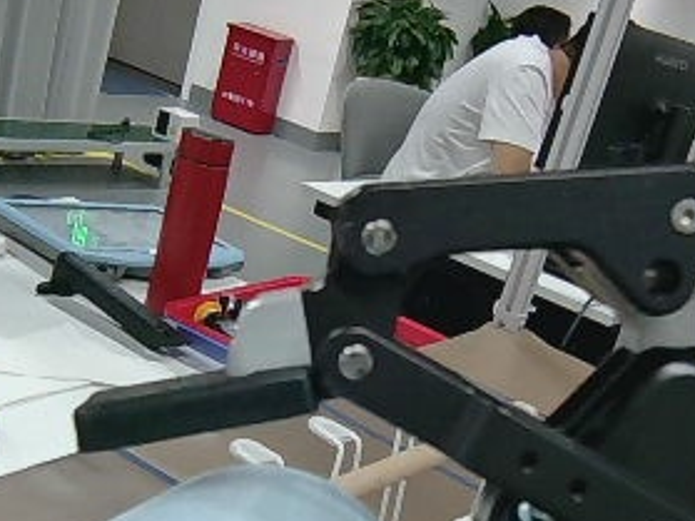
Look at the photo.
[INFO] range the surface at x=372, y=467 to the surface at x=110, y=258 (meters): 0.946
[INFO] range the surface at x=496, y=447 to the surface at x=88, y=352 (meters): 1.094
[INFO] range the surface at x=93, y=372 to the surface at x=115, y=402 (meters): 1.034
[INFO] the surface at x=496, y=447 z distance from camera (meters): 0.173
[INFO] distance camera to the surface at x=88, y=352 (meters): 1.224
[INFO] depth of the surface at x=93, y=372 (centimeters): 117.7
